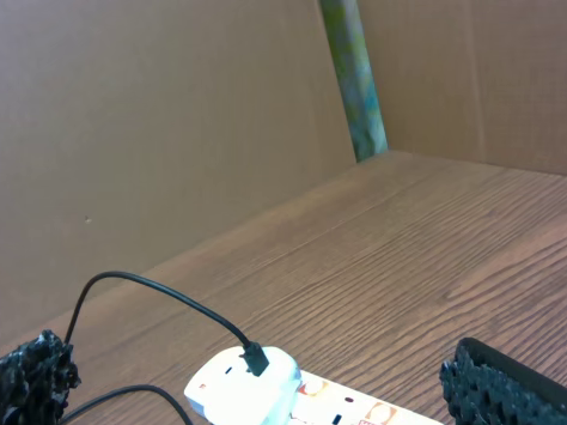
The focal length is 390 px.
From the end effector fingertips to the white adapter near (243, 401) it is 192 mm.
